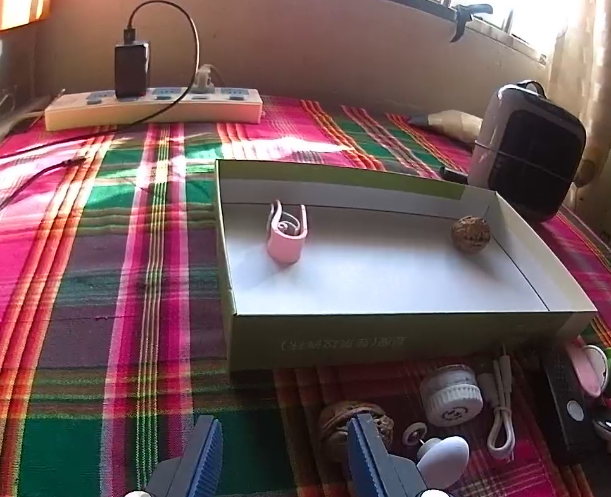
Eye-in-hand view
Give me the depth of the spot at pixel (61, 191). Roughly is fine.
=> 0.26m
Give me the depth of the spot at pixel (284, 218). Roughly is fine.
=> 0.25m
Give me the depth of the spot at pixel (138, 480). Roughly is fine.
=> 0.12m
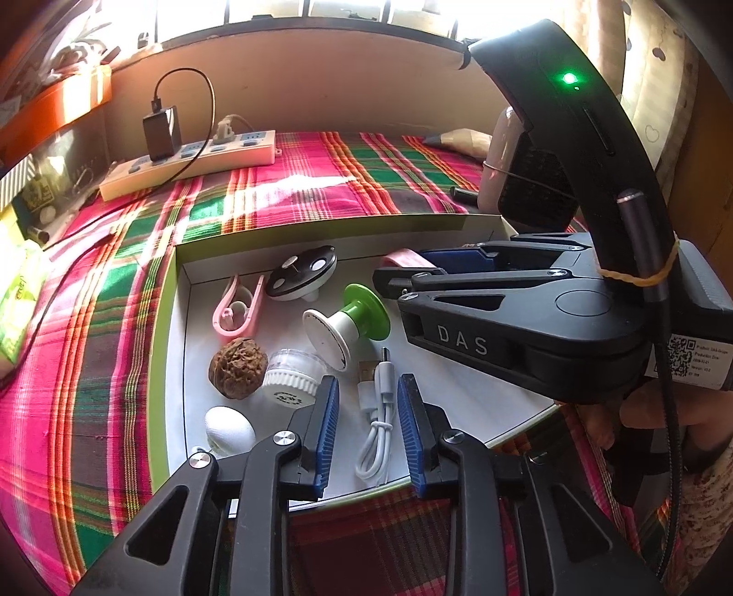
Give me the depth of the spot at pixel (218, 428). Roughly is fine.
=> 0.09m
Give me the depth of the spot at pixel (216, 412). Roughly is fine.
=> 0.10m
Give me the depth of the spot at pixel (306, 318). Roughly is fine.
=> 0.13m
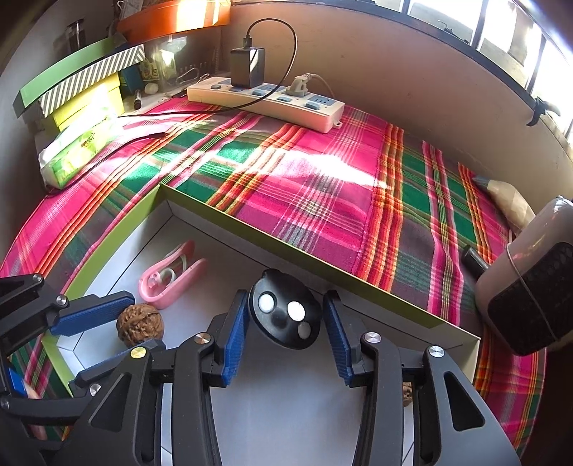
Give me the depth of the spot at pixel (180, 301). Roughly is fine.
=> 0.12m
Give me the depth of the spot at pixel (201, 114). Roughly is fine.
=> 0.27m
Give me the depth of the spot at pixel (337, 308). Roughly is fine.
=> 0.10m
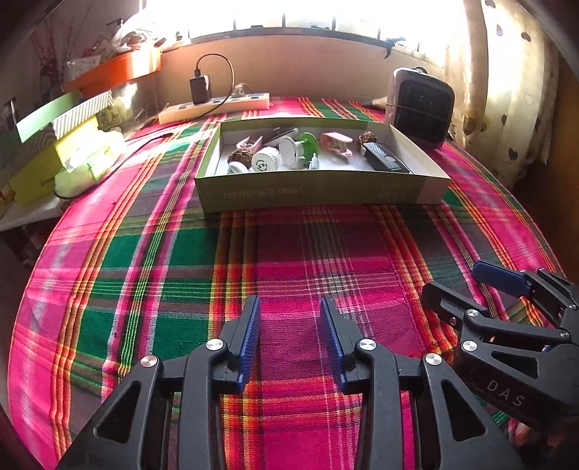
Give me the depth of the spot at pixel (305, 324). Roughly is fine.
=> 0.12m
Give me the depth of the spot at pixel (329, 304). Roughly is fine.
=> 0.11m
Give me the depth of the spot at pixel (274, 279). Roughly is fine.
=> 0.14m
